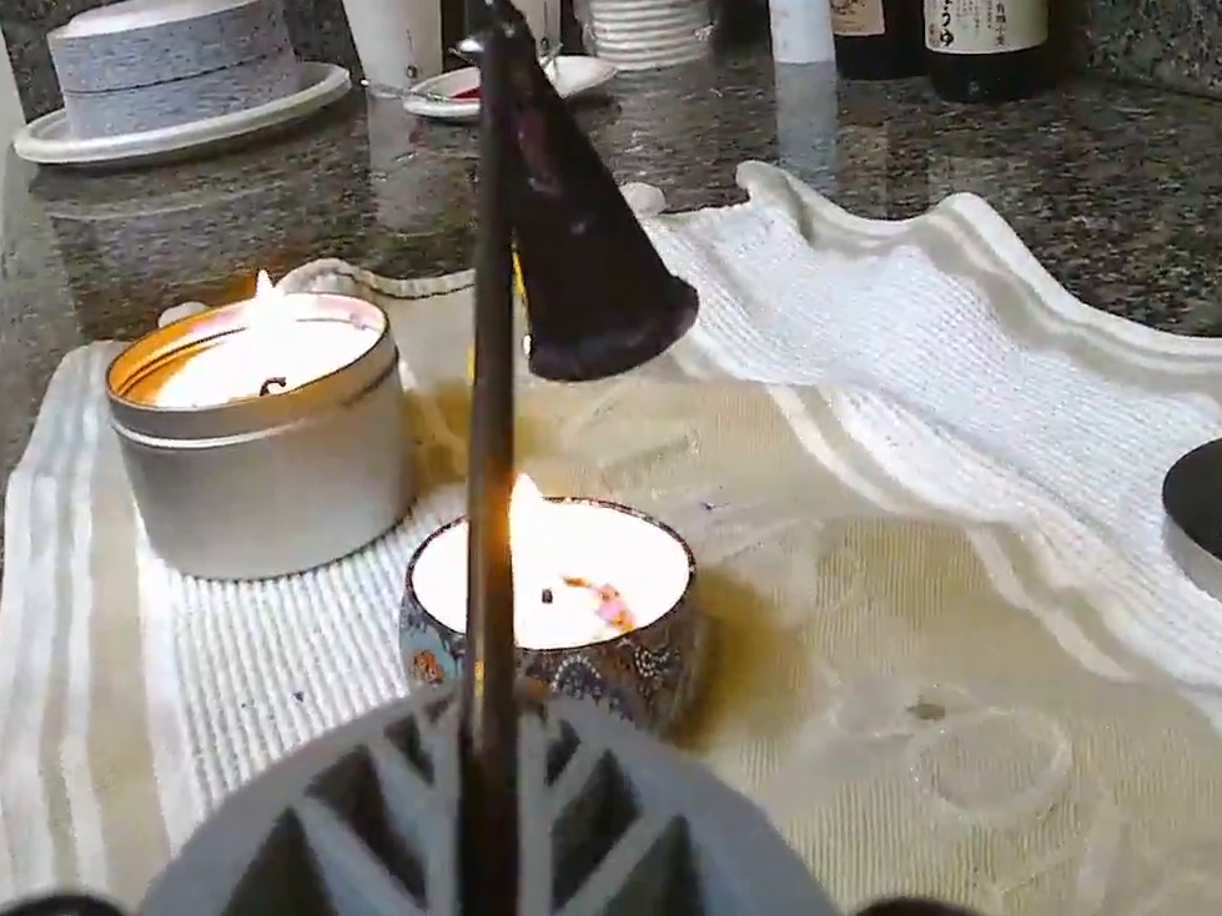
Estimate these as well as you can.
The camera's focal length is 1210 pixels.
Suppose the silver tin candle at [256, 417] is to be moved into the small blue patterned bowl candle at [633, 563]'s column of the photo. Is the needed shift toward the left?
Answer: No
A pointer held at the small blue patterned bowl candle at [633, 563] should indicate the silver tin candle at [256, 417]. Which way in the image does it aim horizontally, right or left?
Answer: Left
